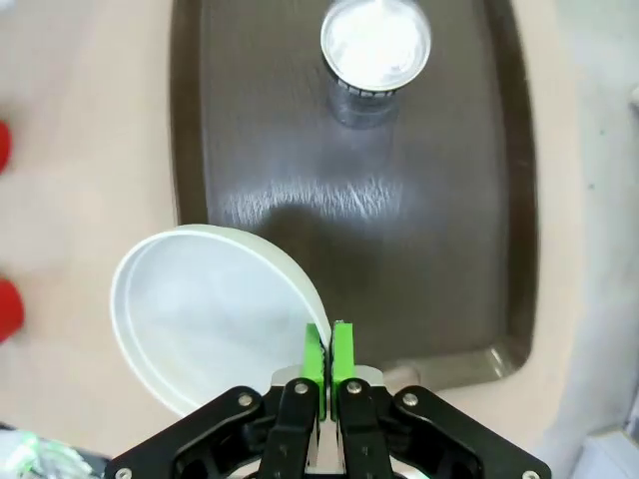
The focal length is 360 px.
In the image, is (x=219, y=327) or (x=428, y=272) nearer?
(x=219, y=327)

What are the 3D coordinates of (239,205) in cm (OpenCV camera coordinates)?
(-6.8, -3.4, 28.4)

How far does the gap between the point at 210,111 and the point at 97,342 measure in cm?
25.5

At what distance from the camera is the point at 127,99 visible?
0.274 m

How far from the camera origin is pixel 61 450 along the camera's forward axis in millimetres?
520

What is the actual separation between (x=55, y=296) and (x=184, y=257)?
0.272 meters

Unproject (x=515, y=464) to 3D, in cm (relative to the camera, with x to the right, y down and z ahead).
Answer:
(4.6, 5.3, 6.8)

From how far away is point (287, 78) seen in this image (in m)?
0.267

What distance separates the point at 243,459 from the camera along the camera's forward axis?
0.098m

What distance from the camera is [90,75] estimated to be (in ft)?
0.884

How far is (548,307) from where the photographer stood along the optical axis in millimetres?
293

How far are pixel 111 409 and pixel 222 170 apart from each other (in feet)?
0.959

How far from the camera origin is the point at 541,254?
11.24 inches

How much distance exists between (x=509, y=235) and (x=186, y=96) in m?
0.292

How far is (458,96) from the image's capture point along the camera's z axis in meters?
0.265

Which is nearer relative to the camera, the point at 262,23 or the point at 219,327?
the point at 219,327

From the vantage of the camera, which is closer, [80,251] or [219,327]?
[219,327]

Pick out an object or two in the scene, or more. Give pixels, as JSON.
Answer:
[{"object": "dark can", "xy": [376, 51]}]
